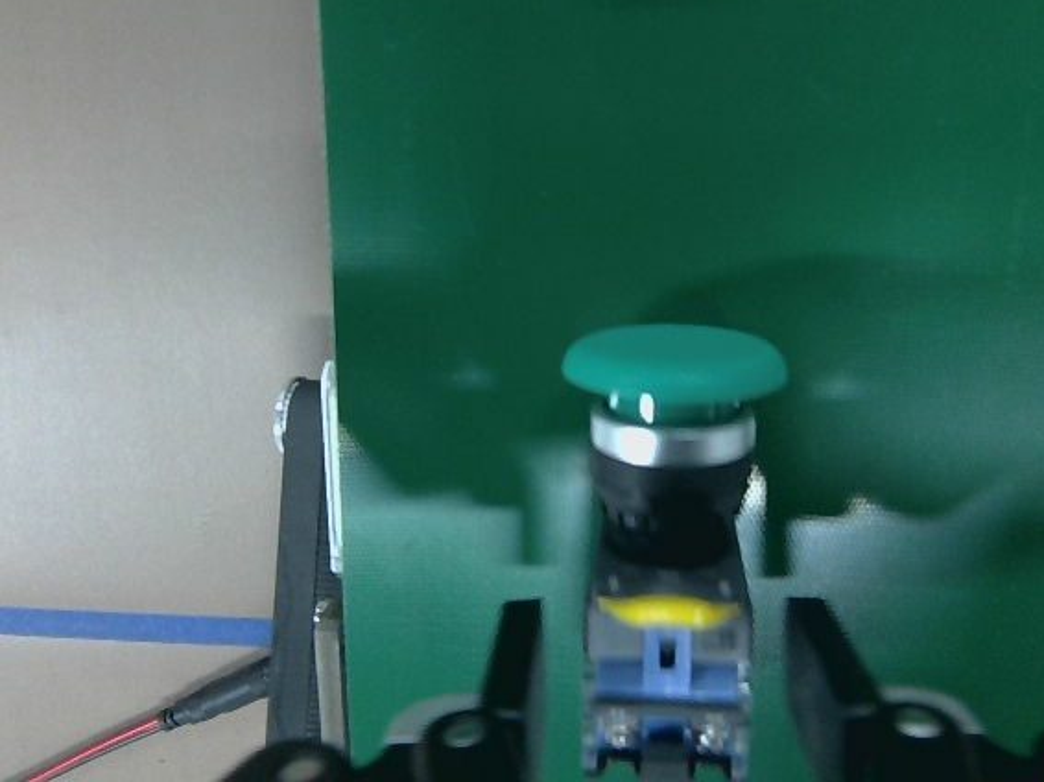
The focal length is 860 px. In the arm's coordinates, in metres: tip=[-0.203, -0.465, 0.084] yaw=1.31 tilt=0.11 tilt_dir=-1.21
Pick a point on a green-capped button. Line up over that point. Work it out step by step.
Green-capped button: at (674, 375)
Going straight down, the gripper lands at: (661, 649)
Offset right in the image ~ 0.004 m
Offset up in the image ~ 0.053 m
Image right, in the arm's axes = (cos(yaw), sin(yaw)) = (cos(1.31), sin(1.31)) = (0.258, 0.966)
Image up, in the arm's axes = (-sin(yaw), cos(yaw)) = (-0.966, 0.258)
Move = offset right * image right + offset up * image up = 0.004 * (0.258, 0.966) + 0.053 * (-0.966, 0.258) = (-0.050, 0.018) m
Goal = tip + move = (-0.203, -0.465) + (-0.050, 0.018) = (-0.253, -0.447) m
Distance to move = sqrt((-0.050)**2 + 0.018**2) = 0.053 m
Lined up before the move (within 0.02 m)? 0.053 >= 0.02, so no
